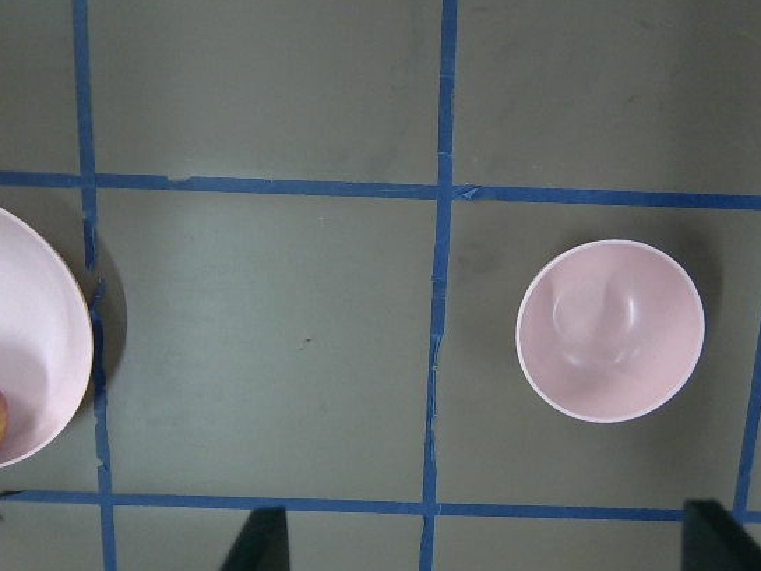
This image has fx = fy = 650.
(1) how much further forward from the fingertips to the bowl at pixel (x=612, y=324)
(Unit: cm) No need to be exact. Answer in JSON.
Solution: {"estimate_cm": 30}
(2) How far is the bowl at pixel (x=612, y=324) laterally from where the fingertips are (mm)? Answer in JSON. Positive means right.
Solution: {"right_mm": 113}
